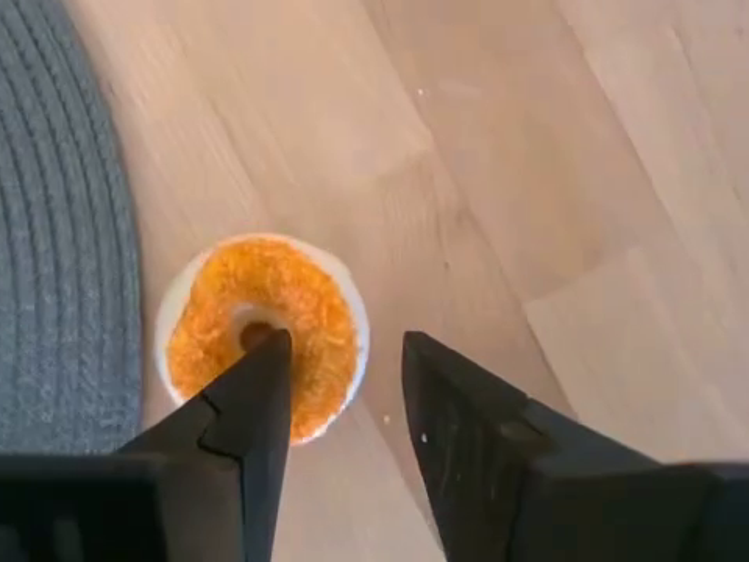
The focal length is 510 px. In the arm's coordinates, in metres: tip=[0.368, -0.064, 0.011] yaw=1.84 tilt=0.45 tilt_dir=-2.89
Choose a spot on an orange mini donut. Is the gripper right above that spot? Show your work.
Orange mini donut: pixel (266, 281)
Going straight down, the gripper lands at: (349, 366)
Error right in the picture ≈ -0.019 m
Error up in the picture ≈ 0.019 m
Picture right, in the arm's axes = (cos(yaw), sin(yaw)) = (cos(1.84), sin(1.84)) = (-0.266, 0.964)
Picture up, in the arm's axes = (-sin(yaw), cos(yaw)) = (-0.964, -0.266)
Move = error right × picture right + error up × picture up = -0.019 × (-0.266, 0.964) + 0.019 × (-0.964, -0.266) = (-0.013, -0.023) m
Goal = tip + move = (0.368, -0.064) + (-0.013, -0.023) = (0.355, -0.087) m
Distance to move = √((-0.013)² + (-0.023)²) = 0.026 m
Lined up (within 0.02 m)? 0.026 ≥ 0.02, so no
